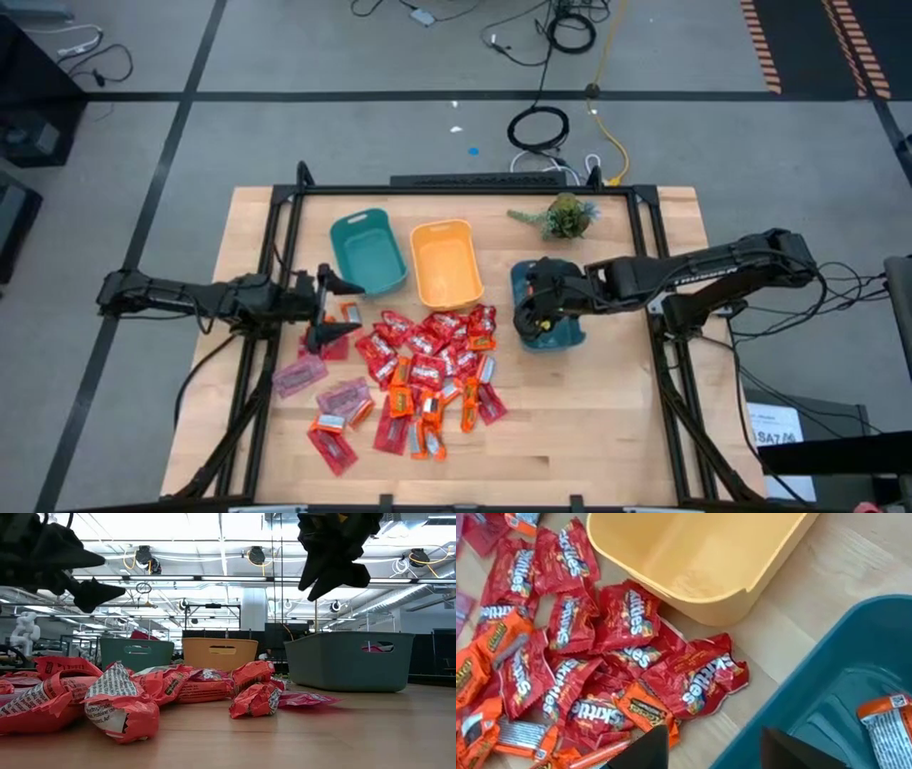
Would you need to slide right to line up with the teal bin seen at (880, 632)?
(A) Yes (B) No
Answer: (A) Yes
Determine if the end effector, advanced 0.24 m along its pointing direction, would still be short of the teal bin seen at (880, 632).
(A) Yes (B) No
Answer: (B) No
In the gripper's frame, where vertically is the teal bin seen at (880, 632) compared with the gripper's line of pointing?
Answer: 0.015 m up
